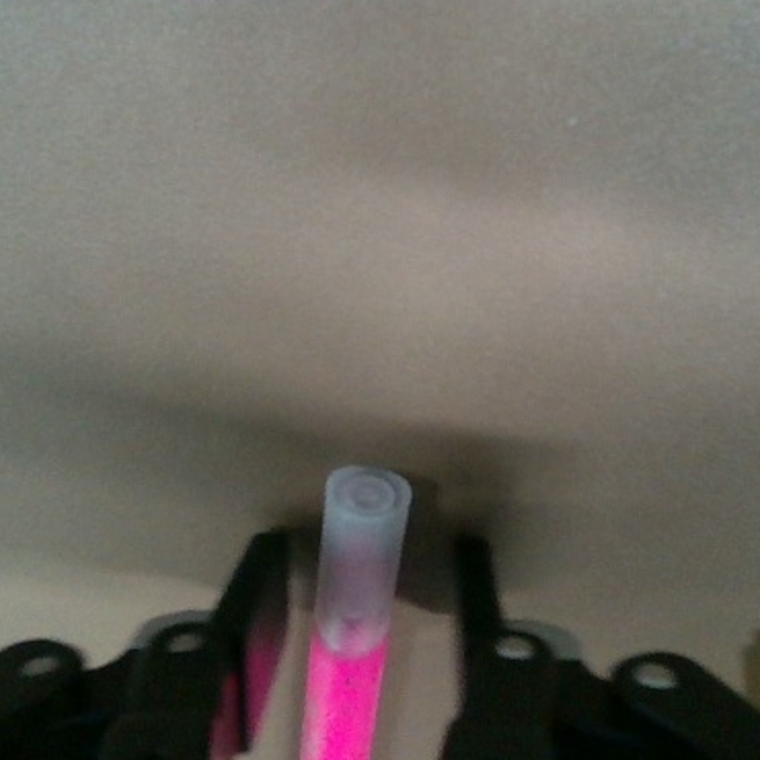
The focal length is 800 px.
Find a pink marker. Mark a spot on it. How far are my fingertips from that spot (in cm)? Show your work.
Where the fingertips would meet: at (364, 615), depth: about 16.4 cm
Pink marker: at (364, 512), depth: about 14.2 cm
Ahead = object depth - fingertip depth = 14.2 - 16.4 = -2.2 cm
Right of the fingertips: about 0.1 cm
Down from the fingertips: about -2.7 cm
Total distance = sqrt(ahead^2 + right^2 + down^2) = sqrt((-2.2)^2 + 0.1^2 + (-2.7)^2) = 3.5 cm
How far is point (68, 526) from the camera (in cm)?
15.9
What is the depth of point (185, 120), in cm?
12.0
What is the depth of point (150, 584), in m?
0.164
